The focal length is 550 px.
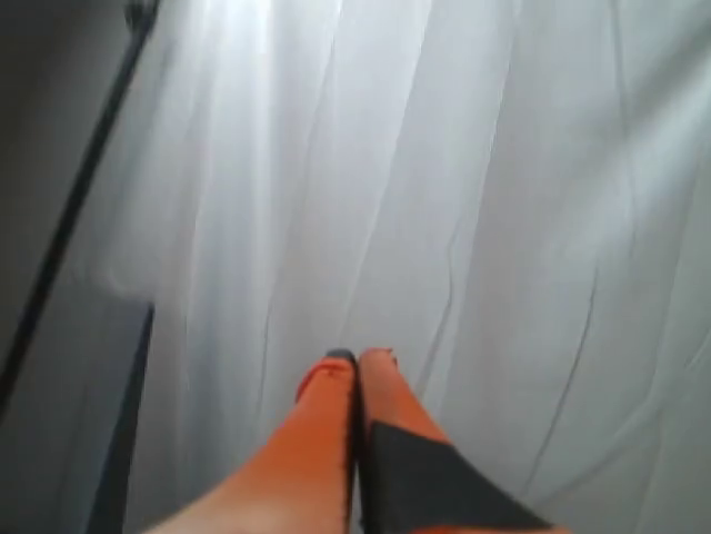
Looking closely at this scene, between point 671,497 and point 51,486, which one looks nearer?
point 671,497

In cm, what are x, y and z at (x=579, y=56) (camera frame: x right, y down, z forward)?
(26.4, -21.8, 64.6)

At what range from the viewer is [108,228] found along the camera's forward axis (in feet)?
2.447

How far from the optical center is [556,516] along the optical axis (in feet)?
2.281

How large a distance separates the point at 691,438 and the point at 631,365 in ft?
0.373

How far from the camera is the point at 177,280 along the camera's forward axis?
2.395 ft

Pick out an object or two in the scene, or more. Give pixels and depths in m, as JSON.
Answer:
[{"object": "dark pole", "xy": [78, 200], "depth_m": 0.698}]

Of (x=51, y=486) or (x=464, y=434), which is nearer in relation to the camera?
(x=464, y=434)

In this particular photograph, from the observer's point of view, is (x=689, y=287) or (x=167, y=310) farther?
(x=167, y=310)

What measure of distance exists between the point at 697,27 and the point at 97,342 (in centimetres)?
98.4

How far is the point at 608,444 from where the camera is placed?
26.81 inches

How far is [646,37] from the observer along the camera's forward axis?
64.0 centimetres

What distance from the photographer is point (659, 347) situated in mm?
666

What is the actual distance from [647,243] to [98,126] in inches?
27.08

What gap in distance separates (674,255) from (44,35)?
873mm

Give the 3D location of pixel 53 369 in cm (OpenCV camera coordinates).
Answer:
(-51.8, 22.0, 95.4)

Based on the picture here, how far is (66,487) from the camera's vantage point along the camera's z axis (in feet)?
3.196

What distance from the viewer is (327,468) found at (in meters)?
0.072
